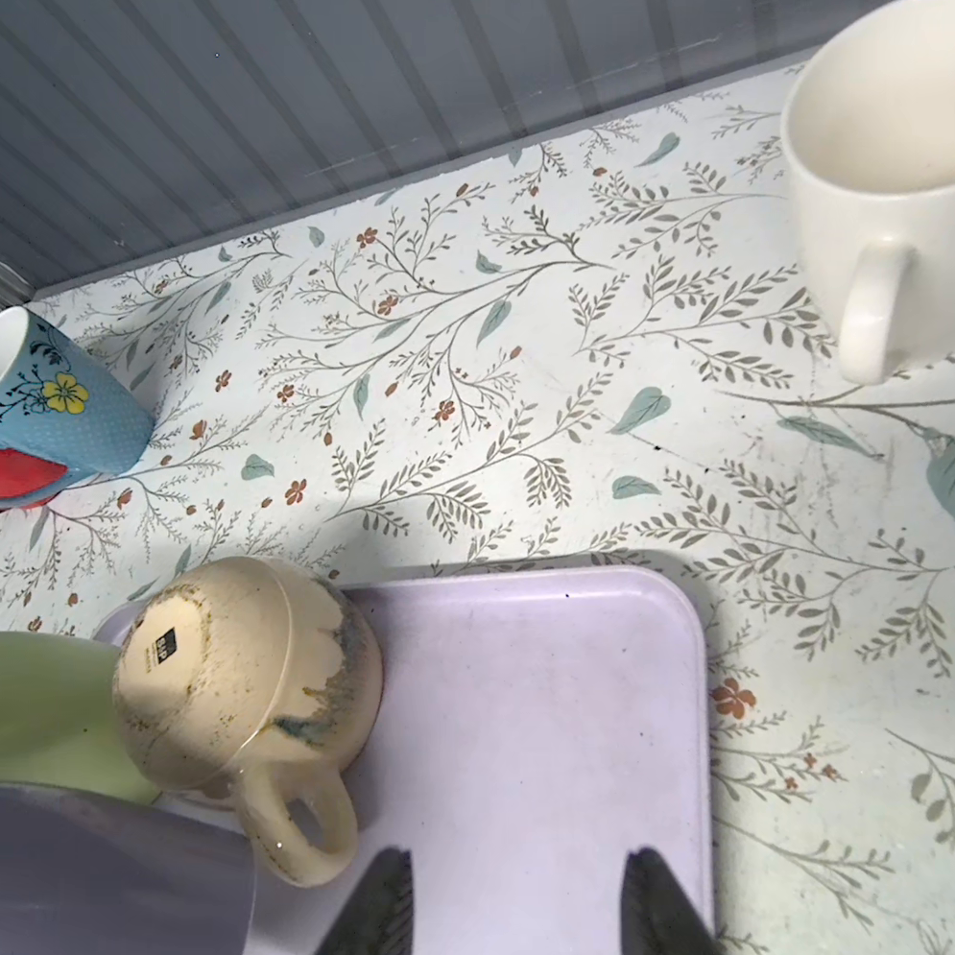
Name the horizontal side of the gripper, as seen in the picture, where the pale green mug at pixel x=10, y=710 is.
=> Left
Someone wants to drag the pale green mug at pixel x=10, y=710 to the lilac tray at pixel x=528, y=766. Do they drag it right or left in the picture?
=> Right
